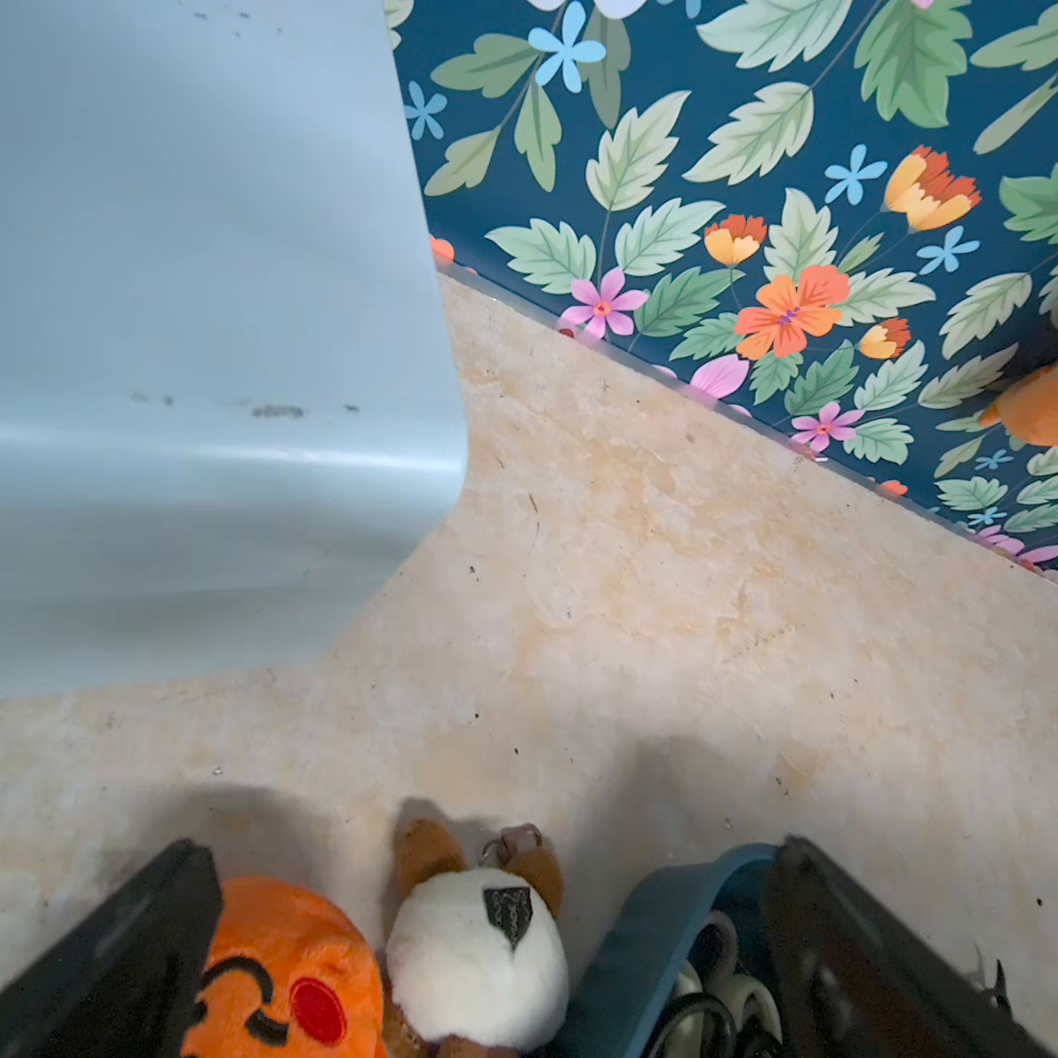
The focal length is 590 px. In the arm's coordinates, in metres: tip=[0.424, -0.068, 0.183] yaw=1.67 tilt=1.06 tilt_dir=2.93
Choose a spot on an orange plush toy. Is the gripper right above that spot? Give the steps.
Orange plush toy: at (288, 980)
Going straight down, the gripper lands at: (294, 881)
Offset right in the picture ≈ -0.008 m
Offset up in the picture ≈ -0.024 m
Picture right, in the arm's axes = (cos(yaw), sin(yaw)) = (cos(1.67), sin(1.67)) = (-0.099, 0.995)
Picture up, in the arm's axes = (-sin(yaw), cos(yaw)) = (-0.995, -0.099)
Move = offset right · picture right + offset up · picture up = -0.008 · (-0.099, 0.995) + (-0.024) · (-0.995, -0.099) = (0.025, -0.006) m
Goal = tip + move = (0.424, -0.068) + (0.025, -0.006) = (0.449, -0.074) m
Distance to move = √(0.025² + (-0.006)²) = 0.026 m
Lined up (within 0.02 m)? 0.026 ≥ 0.02, so no
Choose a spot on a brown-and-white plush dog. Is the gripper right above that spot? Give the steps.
Brown-and-white plush dog: at (473, 954)
Going straight down, the gripper lands at: (294, 881)
Offset right in the picture ≈ 0.057 m
Offset up in the picture ≈ -0.022 m
Picture right, in the arm's axes = (cos(yaw), sin(yaw)) = (cos(1.67), sin(1.67)) = (-0.099, 0.995)
Picture up, in the arm's axes = (-sin(yaw), cos(yaw)) = (-0.995, -0.099)
Move = offset right · picture right + offset up · picture up = 0.057 · (-0.099, 0.995) + (-0.022) · (-0.995, -0.099) = (0.016, 0.059) m
Goal = tip + move = (0.424, -0.068) + (0.016, 0.059) = (0.440, -0.009) m
Distance to move = √(0.016² + 0.059²) = 0.061 m
Lined up (within 0.02 m)? 0.061 ≥ 0.02, so no
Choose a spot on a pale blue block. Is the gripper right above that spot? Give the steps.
Pale blue block: at (50, 319)
Going straight down, the gripper lands at: (294, 881)
Offset right in the picture ≈ -0.083 m
Offset up in the picture ≈ 0.073 m
Picture right, in the arm's axes = (cos(yaw), sin(yaw)) = (cos(1.67), sin(1.67)) = (-0.099, 0.995)
Picture up, in the arm's axes = (-sin(yaw), cos(yaw)) = (-0.995, -0.099)
Move = offset right · picture right + offset up · picture up = -0.083 · (-0.099, 0.995) + 0.073 · (-0.995, -0.099) = (-0.064, -0.090) m
Goal = tip + move = (0.424, -0.068) + (-0.064, -0.090) = (0.360, -0.158) m
Distance to move = √((-0.064)² + (-0.090)²) = 0.110 m
Lined up (within 0.02 m)? 0.110 ≥ 0.02, so no
